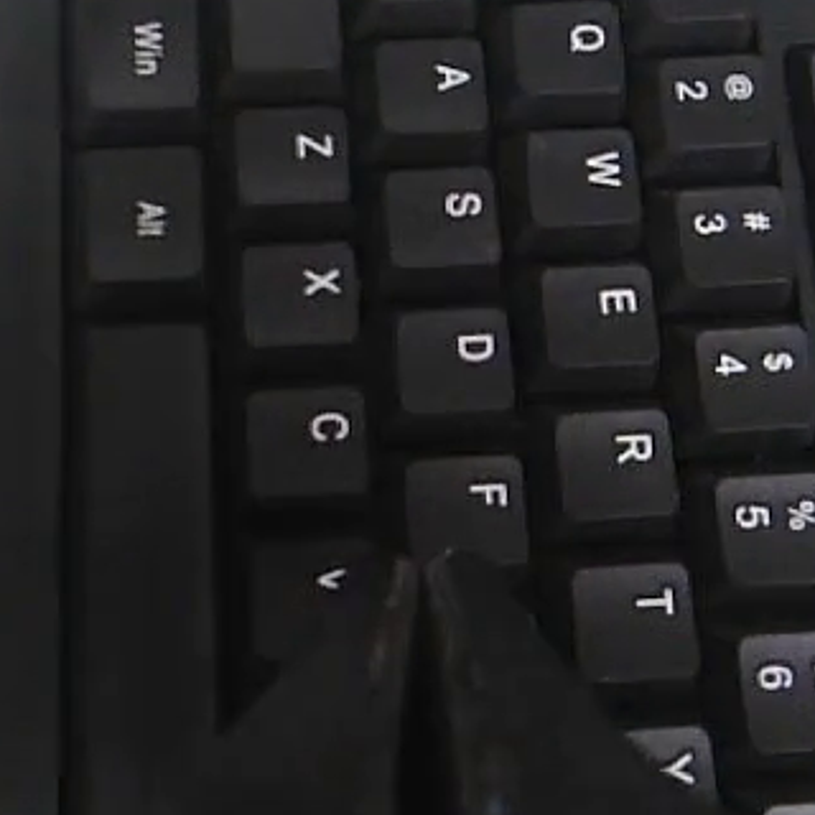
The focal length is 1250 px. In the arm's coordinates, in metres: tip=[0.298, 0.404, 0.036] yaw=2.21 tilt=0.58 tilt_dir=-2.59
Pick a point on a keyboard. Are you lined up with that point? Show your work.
Keyboard: at (457, 210)
Spot straight below the gripper: (398, 701)
Offset right in the image ≈ 0.007 m
Offset up in the image ≈ 0.061 m
Image right, in the arm's axes = (cos(yaw), sin(yaw)) = (cos(2.21), sin(2.21)) = (-0.597, 0.803)
Image up, in the arm's axes = (-sin(yaw), cos(yaw)) = (-0.803, -0.597)
Move = offset right · image right + offset up · image up = 0.007 · (-0.597, 0.803) + 0.061 · (-0.803, -0.597) = (-0.053, -0.031) m
Goal = tip + move = (0.298, 0.404) + (-0.053, -0.031) = (0.245, 0.373) m
Length of the move = √((-0.053)² + (-0.031)²) = 0.061 m
Lined up (within 0.02 m)? 0.061 ≥ 0.02, so no
